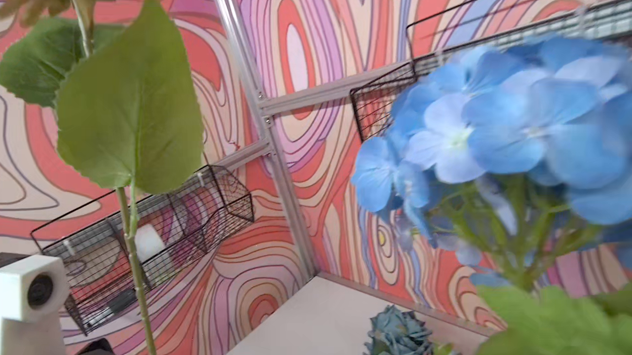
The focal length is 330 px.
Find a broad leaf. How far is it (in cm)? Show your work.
Location: (126, 103)
Endpoints: (81, 173), (189, 65)
Apparent size = sqrt((189 - 81)^2 + (173 - 65)^2) = 153 px
Real size: about 7.0 cm
Depth = focal length * real size / apparent size = 330 * 7.0 / 153 = 15.1 cm
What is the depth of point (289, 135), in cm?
83.2
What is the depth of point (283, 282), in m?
0.955
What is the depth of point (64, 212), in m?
0.622
